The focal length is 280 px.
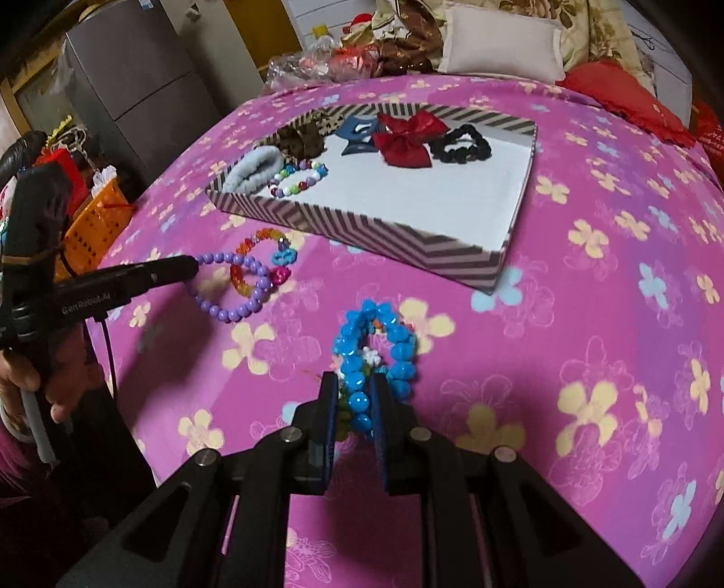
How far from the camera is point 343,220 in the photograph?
179 mm

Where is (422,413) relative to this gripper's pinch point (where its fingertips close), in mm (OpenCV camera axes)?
(36, 16, 0)

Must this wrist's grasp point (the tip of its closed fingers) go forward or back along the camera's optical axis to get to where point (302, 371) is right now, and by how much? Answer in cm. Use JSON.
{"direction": "forward", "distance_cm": 3.3}

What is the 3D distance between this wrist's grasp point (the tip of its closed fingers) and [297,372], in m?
0.047

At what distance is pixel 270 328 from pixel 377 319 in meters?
0.078

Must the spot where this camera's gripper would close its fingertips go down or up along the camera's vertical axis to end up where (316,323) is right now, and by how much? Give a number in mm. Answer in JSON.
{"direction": "up", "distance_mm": 28}

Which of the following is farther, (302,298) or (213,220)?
(213,220)

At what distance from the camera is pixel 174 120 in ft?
3.072

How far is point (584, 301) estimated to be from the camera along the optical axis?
129mm

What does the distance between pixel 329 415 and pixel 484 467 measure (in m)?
0.051

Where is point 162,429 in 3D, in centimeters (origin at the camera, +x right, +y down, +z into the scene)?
(-14.6, 9.4, 16.5)

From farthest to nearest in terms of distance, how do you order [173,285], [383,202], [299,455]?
[173,285]
[383,202]
[299,455]

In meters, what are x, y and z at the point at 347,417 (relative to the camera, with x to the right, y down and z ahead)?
(-0.001, 0.049, 0.120)

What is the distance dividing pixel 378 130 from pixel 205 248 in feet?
0.775

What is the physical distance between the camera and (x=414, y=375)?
142mm

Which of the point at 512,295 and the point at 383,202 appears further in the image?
the point at 383,202

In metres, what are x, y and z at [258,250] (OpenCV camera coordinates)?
(-0.083, -0.054, 0.239)

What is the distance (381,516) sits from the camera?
0.106 metres

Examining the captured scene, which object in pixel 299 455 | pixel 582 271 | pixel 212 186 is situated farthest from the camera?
pixel 212 186

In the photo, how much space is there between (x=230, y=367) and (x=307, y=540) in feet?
0.409

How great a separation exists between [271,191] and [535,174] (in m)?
0.278

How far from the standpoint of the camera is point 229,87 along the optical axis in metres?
1.201

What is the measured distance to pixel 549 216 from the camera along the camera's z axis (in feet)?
0.560

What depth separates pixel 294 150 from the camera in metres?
0.303

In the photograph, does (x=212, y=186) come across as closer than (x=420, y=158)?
No

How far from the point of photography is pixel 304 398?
15.2cm

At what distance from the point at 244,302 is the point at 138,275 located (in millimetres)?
89
